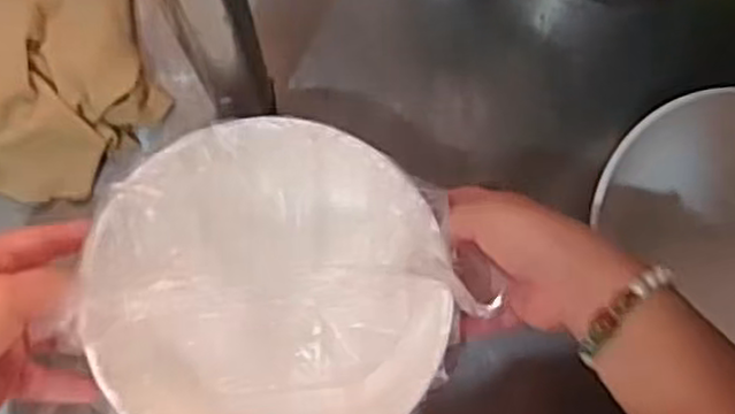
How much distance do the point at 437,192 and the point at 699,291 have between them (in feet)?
0.681

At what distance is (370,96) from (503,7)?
4.44 inches

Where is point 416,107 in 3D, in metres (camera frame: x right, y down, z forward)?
(0.034, -0.066, 0.554)

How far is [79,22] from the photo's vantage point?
524mm

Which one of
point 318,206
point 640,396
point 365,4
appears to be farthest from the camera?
point 365,4

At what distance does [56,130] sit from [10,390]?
15.2cm

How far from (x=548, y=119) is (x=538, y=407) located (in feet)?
0.652

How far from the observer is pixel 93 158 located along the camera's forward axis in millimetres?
522

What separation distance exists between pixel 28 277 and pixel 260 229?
4.68 inches

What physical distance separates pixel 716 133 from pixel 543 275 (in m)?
0.203

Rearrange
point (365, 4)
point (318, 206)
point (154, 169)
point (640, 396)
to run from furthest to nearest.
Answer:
point (365, 4) → point (318, 206) → point (154, 169) → point (640, 396)

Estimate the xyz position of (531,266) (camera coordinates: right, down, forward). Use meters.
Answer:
(0.087, 0.031, 0.423)

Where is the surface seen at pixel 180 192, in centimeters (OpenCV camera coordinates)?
(-9.7, -0.7, 45.6)

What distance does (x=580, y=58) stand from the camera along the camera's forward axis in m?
0.566

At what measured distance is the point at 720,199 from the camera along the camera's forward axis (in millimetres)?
535

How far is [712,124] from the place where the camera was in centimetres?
53.3

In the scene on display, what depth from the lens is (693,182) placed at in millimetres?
542

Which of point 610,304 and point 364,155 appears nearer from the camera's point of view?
point 610,304

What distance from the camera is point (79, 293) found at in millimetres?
434

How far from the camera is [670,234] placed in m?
0.546

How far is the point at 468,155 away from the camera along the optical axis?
1.791ft

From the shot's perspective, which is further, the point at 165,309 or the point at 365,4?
the point at 365,4
